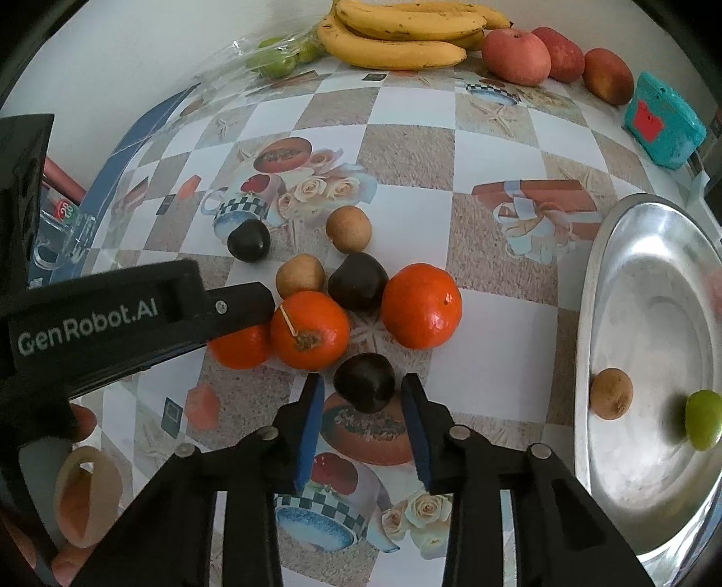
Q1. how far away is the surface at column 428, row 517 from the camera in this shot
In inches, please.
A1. 4.1

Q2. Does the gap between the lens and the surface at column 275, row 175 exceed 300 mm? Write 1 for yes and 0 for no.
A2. 0

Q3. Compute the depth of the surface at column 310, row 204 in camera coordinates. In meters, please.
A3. 0.168

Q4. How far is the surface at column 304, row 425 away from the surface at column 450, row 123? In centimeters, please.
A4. 21.2

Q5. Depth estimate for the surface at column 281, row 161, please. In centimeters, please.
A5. 18.7

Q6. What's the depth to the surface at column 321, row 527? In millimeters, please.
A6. 112

